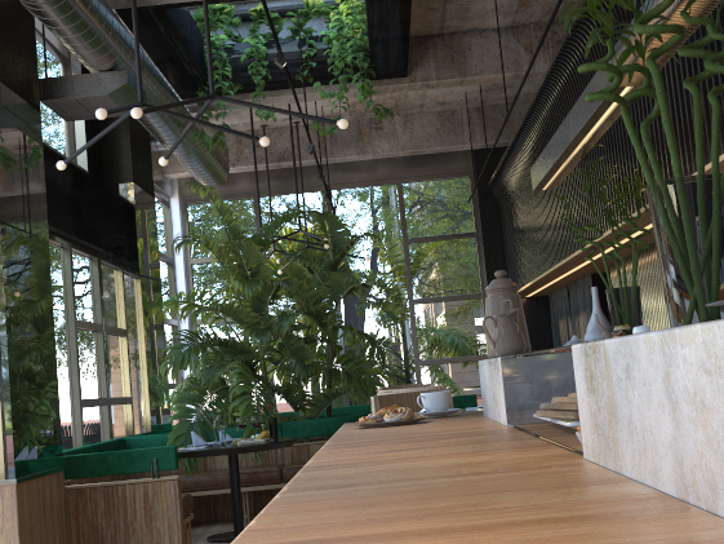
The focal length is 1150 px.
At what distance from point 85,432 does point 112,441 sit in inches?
10.6

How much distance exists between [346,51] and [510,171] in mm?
3594

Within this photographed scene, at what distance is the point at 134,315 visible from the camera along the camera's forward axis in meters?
11.0

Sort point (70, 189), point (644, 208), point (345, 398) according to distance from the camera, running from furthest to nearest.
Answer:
point (345, 398) > point (70, 189) > point (644, 208)

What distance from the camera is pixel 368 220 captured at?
15304mm

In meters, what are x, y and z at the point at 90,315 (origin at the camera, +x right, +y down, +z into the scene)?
(-2.55, 0.41, 10.76)

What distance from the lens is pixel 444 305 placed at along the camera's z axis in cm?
1518

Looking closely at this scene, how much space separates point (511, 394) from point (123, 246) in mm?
9087

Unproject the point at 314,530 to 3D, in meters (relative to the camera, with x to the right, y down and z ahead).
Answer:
(-0.04, 0.23, 1.04)

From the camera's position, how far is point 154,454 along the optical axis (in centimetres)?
792

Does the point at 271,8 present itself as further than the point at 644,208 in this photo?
Yes

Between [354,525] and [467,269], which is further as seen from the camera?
[467,269]

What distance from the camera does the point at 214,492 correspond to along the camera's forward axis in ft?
33.5

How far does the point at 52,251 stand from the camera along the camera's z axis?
967cm

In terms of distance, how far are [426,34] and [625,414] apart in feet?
33.6

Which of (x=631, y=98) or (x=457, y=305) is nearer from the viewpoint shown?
(x=631, y=98)

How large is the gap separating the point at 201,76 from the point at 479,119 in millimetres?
5023

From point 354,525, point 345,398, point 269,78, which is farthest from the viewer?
point 345,398

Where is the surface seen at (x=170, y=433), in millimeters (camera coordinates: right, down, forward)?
(-1772, 1496, 10648)

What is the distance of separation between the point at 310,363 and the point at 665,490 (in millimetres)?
9933

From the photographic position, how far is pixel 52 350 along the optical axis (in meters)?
7.90

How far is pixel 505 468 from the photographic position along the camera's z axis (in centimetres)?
148

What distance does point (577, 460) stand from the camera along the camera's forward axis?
58.9 inches
